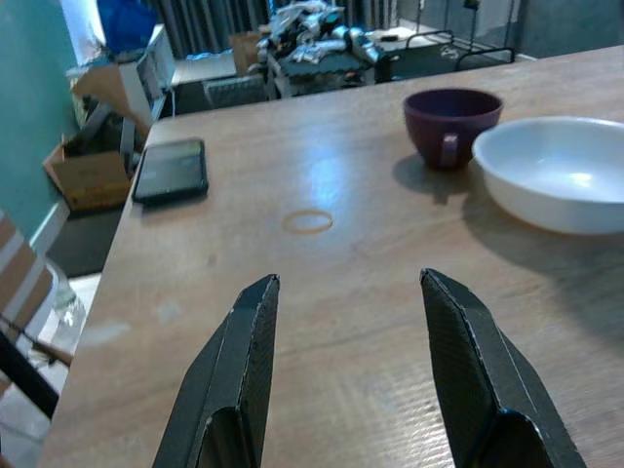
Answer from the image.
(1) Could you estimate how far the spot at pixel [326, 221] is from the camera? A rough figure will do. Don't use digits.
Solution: Three hundred fifty-eight millimetres
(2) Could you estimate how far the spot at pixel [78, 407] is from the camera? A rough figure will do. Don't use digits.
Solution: Two hundred twenty-eight millimetres
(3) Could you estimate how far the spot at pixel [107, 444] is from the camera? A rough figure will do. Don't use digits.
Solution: Two hundred eight millimetres
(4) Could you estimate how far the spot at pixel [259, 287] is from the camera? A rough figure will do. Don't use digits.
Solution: Ninety-eight millimetres
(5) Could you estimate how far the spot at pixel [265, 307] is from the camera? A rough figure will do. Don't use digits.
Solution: Ninety-four millimetres
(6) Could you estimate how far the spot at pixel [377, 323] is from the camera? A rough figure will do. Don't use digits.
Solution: Two hundred fifty-five millimetres
